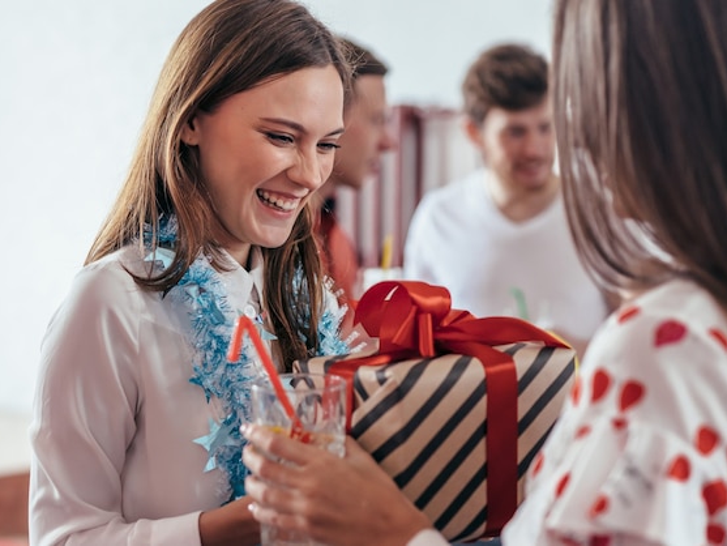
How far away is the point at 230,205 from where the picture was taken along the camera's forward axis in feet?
4.15

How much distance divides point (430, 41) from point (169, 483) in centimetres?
354

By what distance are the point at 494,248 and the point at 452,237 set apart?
0.14 meters

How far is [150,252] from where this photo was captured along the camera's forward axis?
1.24 m

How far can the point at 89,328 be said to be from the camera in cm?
114

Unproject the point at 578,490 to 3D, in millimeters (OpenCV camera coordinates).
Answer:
(155, 156, 730)

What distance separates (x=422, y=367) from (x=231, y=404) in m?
0.30

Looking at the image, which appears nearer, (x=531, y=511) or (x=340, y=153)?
(x=531, y=511)

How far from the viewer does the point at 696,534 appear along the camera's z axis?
27.9 inches

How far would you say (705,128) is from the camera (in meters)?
0.76

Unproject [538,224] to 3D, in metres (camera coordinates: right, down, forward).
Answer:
(0.47, -0.13, 2.74)

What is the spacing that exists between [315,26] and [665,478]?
804mm

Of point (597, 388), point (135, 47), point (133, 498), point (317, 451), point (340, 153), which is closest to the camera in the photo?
point (597, 388)

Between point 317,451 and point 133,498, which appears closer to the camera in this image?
point 317,451

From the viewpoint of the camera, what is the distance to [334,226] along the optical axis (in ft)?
7.49

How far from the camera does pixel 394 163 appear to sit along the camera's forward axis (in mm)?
4073

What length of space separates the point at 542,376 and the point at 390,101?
3.43 m

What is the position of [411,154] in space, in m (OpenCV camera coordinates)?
(0.20, -0.48, 4.11)

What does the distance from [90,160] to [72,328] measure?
2.52m

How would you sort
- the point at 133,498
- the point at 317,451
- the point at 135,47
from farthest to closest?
the point at 135,47 > the point at 133,498 > the point at 317,451

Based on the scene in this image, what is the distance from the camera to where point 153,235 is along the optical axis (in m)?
1.25

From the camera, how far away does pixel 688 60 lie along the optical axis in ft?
2.51

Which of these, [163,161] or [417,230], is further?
[417,230]
